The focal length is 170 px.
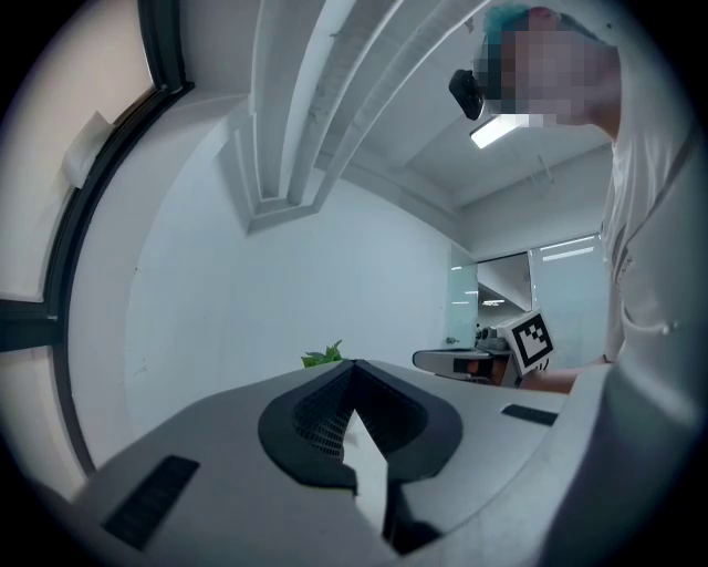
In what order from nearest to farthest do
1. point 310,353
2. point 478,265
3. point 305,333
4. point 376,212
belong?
point 310,353
point 305,333
point 376,212
point 478,265

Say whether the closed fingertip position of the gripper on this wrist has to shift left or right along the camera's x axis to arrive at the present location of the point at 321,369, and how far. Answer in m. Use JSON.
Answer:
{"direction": "left", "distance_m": 0.028}

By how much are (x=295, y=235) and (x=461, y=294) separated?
2430mm

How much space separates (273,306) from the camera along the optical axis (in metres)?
1.205

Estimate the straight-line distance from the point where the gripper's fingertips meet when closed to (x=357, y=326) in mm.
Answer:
1421

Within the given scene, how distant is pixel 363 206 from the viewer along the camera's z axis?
5.671 feet

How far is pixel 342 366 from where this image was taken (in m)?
0.099

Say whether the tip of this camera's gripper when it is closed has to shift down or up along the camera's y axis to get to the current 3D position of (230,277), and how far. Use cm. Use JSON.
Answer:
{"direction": "up", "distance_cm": 8.2}

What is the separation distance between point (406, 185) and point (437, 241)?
0.971 m

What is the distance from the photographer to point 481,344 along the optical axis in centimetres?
22.0

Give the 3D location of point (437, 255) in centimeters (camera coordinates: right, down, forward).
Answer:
(116.0, -36.4, 217.1)

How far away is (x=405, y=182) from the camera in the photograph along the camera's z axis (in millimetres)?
2264

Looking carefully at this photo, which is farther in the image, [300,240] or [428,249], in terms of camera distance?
[428,249]

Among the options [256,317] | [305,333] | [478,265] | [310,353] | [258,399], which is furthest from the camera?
[478,265]

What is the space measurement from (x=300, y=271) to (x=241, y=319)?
58.5 centimetres

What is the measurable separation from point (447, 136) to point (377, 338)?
8.681ft

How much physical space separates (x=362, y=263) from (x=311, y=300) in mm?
607

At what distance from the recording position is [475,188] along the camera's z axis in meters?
2.271

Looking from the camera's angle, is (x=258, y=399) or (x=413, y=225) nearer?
(x=258, y=399)

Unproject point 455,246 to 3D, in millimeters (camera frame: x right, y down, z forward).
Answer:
(1626, -564, 2424)

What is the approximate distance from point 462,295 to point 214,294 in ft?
9.591

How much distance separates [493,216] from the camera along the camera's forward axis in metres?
2.278

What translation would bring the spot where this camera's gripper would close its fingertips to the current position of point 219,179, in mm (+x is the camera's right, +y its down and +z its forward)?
(-576, -483, 419)

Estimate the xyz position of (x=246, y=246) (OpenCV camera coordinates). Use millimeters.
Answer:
(-849, -276, 1173)

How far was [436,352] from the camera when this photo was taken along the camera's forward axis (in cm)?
20.5

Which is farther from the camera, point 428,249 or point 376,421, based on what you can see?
point 428,249

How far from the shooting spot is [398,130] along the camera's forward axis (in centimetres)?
161.8
